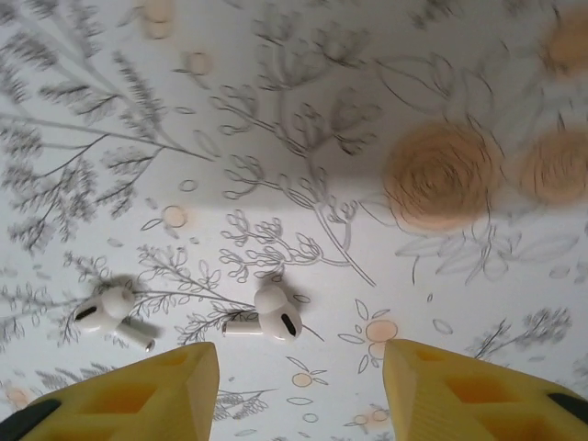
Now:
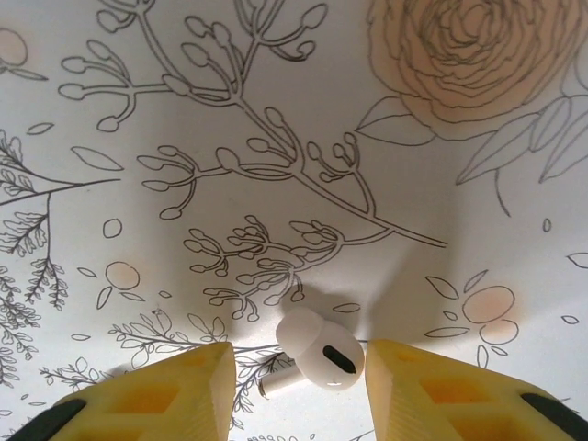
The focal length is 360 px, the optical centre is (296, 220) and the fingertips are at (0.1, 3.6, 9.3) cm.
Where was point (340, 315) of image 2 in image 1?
[295, 301]
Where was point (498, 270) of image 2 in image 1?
[395, 312]
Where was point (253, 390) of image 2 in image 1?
[212, 329]
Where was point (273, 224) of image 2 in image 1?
[287, 229]
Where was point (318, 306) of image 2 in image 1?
[286, 290]
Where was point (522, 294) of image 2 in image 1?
[401, 332]
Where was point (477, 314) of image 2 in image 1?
[372, 334]
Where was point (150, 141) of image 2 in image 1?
[245, 151]
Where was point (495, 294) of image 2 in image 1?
[388, 326]
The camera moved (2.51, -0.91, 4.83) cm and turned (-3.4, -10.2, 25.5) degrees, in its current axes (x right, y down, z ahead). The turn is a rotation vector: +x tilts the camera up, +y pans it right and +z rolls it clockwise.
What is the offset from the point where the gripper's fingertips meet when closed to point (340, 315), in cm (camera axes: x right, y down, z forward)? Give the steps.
Match in image 1: (295, 301)
Lens distortion: small
Without the rotation = (295, 301) rotated by (3.4, 10.2, -25.5) degrees = (388, 259)
Parallax in y = 259 - 315 = -56 px
Pixels from centre = 259 - 220 = 39 px
Depth = (focal length · move down - pixels from centre · move ahead) / parallax = (360 · (-0.91) - 39 · 4.83) / (-56) = (-327.6 - 188.37) / (-56) = -515.97 / (-56) = 9.2 cm
Right of the camera = (x - centre x) · depth / focal length = (340 - 296) · 9.2 / 360 = 1.1 cm
Down from the camera = (y - centre y) · depth / focal length = (315 - 220) · 9.2 / 360 = 2.4 cm
From the fingertips = (right, down, depth) - fingertips = (1.1, 2.4, 9.2) - (0.1, 3.6, 9.3) = (1.0, -1.2, -0.1) cm
Would the fingertips close on that exact spot? maybe
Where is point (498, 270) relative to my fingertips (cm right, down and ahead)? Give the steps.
Match in image 1: (395, 312)
Lens distortion: small
Without the rotation = (395, 312) rotated by (3.4, 10.2, -25.5) degrees = (493, 227)
Parallax in y = 227 - 270 = -43 px
Pixels from centre = 227 - 220 = 7 px
Depth = (focal length · move down - pixels from centre · move ahead) / parallax = (360 · (-0.91) - 7 · 4.83) / (-43) = (-327.6 - 33.81) / (-43) = -361.41 / (-43) = 8.4 cm
Right of the camera = (x - centre x) · depth / focal length = (498 - 296) · 8.4 / 360 = 4.7 cm
Down from the camera = (y - centre y) · depth / focal length = (270 - 220) · 8.4 / 360 = 1.2 cm
From the fingertips = (right, down, depth) - fingertips = (4.7, 1.2, 8.4) - (0.1, 3.6, 9.3) = (4.6, -2.4, -0.9) cm
Would the fingertips close on that exact spot? no
